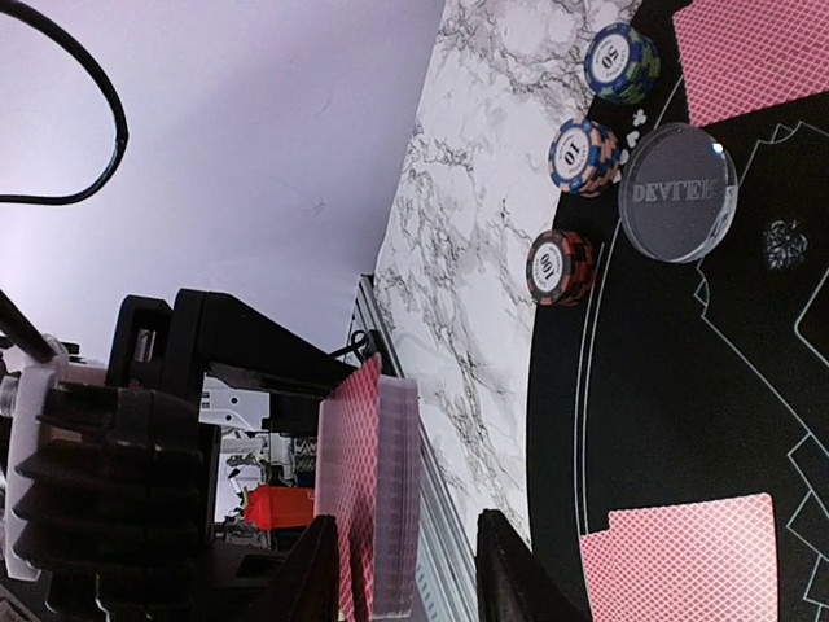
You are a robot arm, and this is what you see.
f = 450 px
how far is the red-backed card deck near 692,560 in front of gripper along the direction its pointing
Approximately 1.5 cm

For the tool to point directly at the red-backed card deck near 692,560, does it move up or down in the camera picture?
Down

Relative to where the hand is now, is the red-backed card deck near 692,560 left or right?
Right

